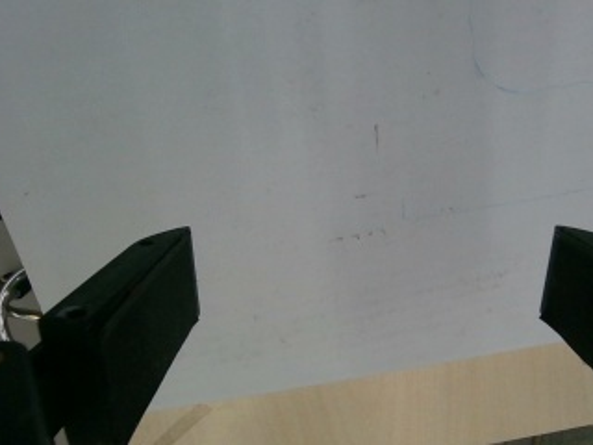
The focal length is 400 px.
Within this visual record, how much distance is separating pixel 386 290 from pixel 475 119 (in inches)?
5.10

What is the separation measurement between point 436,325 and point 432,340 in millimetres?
13

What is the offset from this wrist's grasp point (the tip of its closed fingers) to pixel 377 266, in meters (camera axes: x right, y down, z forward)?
(0.038, 0.024, 0.167)

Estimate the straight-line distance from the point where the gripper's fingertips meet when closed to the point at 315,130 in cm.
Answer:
15.0

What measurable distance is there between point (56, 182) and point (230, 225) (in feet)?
0.348

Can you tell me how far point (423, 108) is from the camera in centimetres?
24.3

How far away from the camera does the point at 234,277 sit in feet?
0.914

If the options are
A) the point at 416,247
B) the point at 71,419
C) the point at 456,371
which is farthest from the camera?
the point at 456,371

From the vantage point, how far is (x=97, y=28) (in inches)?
9.01

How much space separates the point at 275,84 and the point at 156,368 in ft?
0.628

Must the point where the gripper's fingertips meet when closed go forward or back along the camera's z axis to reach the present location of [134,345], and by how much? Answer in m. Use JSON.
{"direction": "back", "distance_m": 0.038}

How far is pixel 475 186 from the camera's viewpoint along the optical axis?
0.260 meters

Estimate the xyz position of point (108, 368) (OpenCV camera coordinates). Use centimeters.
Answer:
(-2.9, 2.3, 6.5)

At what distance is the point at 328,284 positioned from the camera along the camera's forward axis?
0.282m

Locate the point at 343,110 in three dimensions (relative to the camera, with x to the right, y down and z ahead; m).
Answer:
(0.029, -0.068, 0.243)

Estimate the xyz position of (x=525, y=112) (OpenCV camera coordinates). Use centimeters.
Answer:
(14.6, -7.1, 24.4)

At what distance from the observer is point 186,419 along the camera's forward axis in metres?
0.340

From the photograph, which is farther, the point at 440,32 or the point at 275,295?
the point at 275,295

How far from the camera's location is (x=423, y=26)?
22.7 cm

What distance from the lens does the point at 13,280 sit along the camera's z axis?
90.6 cm

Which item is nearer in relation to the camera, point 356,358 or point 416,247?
point 416,247

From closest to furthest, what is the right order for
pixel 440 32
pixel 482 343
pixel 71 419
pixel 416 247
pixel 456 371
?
1. pixel 71 419
2. pixel 440 32
3. pixel 416 247
4. pixel 482 343
5. pixel 456 371

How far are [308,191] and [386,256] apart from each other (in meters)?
0.071

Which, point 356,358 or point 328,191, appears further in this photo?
point 356,358

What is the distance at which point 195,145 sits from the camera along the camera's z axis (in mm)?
249

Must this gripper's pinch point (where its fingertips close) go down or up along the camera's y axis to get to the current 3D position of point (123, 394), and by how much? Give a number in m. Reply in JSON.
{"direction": "down", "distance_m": 0.022}

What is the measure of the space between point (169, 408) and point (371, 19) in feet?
1.056
